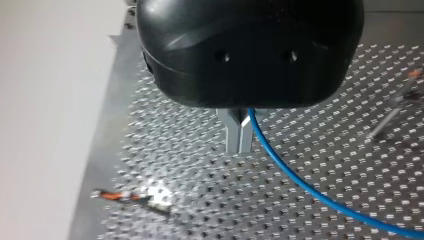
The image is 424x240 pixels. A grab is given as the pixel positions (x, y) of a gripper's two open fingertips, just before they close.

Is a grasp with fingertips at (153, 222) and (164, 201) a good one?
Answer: Yes

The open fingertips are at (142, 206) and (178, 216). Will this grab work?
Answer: No

